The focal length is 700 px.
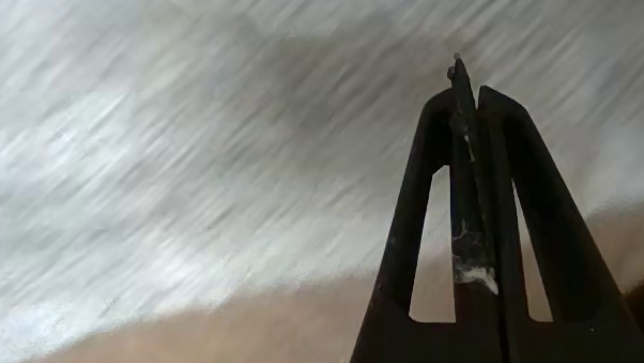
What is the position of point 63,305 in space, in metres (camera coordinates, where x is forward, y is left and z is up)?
(0.197, 0.069, -0.033)

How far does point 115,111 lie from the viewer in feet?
0.476

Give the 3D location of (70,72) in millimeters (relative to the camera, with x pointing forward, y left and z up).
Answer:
(135, 47, 21)

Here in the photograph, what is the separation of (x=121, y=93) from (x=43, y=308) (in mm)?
81

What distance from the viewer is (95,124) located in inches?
5.77

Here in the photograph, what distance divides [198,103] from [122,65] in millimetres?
18

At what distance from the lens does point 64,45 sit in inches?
5.13

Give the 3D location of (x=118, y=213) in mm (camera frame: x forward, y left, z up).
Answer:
(171, 48, -7)

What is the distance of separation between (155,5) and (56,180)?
0.050 metres

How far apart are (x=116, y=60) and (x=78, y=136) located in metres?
0.021

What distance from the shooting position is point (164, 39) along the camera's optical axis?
134 millimetres

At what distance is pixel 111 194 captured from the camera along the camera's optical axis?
165 millimetres

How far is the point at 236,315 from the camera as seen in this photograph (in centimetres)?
23.6

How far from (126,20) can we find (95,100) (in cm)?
2.0

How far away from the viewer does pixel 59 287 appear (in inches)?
7.46

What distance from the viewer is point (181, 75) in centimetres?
14.2

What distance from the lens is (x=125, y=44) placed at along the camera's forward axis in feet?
0.437

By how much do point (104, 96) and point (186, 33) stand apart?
2.2cm
